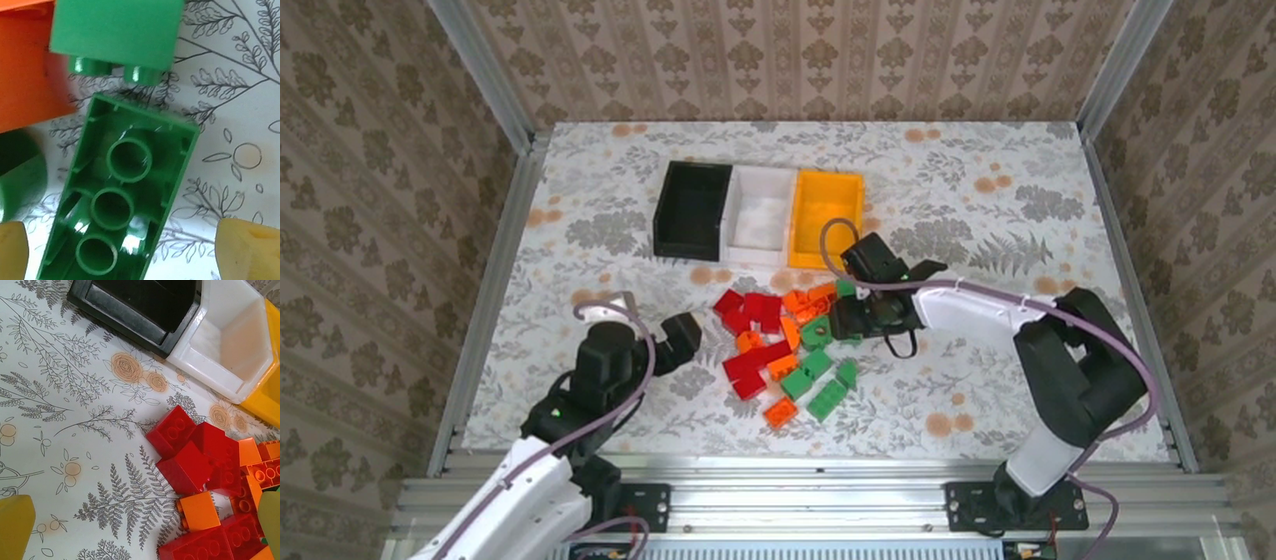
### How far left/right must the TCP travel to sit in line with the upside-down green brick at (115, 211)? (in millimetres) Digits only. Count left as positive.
+2

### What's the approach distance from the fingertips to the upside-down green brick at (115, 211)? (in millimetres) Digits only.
10

